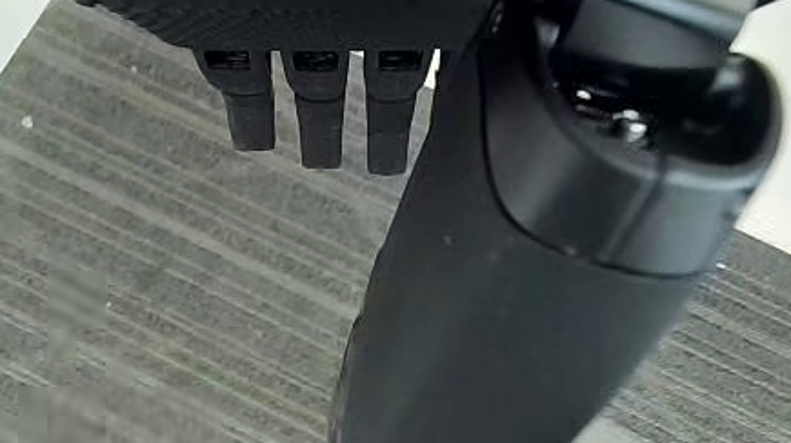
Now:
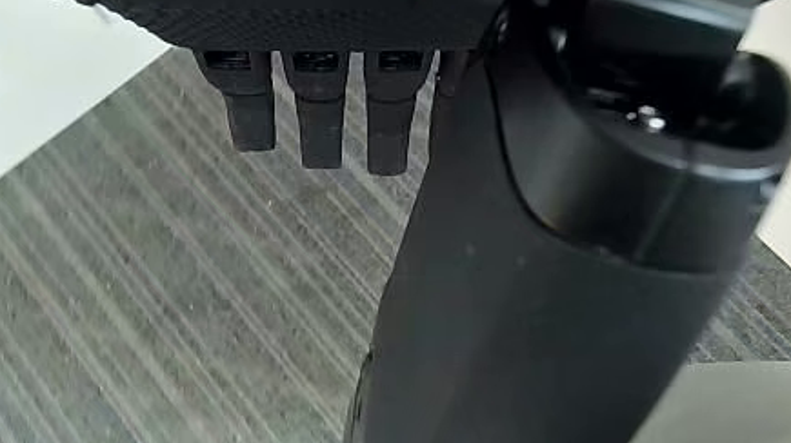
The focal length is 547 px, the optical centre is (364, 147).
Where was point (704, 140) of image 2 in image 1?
on the gripper
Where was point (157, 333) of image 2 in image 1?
out of view
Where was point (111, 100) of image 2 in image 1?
out of view
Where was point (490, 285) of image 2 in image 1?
on the gripper
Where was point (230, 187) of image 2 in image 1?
[58, 307]
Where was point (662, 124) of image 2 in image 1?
on the gripper
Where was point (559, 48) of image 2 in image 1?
on the gripper
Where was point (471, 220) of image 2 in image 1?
on the gripper
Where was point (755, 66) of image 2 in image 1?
on the gripper
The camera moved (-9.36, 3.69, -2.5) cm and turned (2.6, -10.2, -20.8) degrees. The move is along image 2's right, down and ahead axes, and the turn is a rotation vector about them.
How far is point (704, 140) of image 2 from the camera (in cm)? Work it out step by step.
Match in image 1: it moves with the camera, so can't triangulate
Depth by eye ≈ 5.7 cm
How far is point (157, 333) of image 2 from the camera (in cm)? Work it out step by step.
Match in image 1: out of view, so can't triangulate
Depth by eye ≈ 57.3 cm
